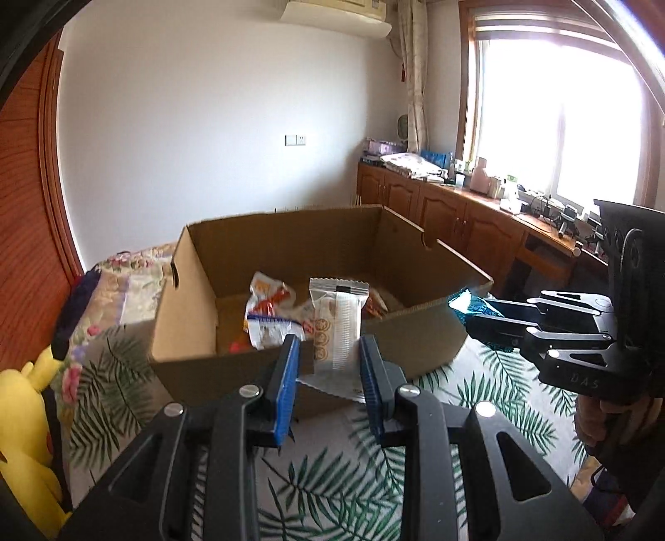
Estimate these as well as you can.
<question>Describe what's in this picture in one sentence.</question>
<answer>A gripper holds a small clear-and-white packet in front of an open cardboard box on a leaf-patterned bed, while a second gripper on the right holds something shiny and blue.</answer>
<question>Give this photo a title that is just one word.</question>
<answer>Unpacking</answer>
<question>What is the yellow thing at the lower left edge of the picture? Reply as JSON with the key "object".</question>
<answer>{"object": "yellow plush toy"}</answer>
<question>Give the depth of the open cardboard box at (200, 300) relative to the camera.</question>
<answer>28.3 cm</answer>
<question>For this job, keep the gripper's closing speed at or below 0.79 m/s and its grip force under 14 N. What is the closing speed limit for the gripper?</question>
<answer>0.79 m/s</answer>
